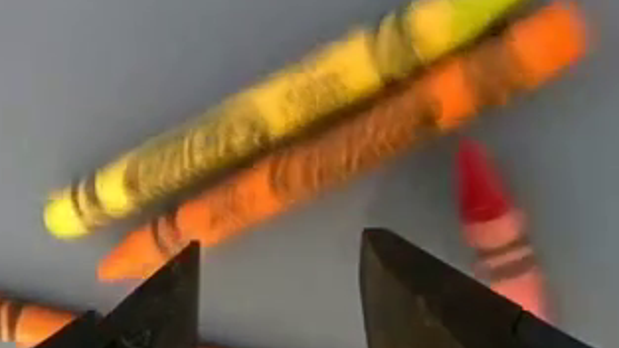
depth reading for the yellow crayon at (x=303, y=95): 10.2 centimeters
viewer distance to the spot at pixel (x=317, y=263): 11.9 centimeters
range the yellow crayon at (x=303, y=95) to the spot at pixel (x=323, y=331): 4.8 centimeters
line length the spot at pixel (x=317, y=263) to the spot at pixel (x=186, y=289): 4.2 centimeters
